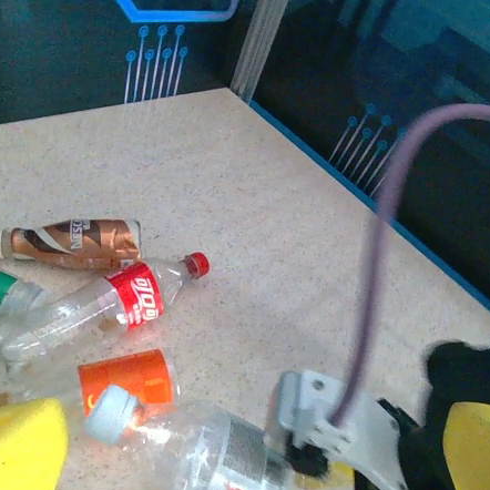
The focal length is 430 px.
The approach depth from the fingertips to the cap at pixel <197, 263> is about 39.0 cm.
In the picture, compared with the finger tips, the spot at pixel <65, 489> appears lower.
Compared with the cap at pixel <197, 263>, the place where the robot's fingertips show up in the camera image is lower.
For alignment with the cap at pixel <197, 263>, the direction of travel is left.
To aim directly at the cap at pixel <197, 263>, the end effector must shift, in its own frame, down.
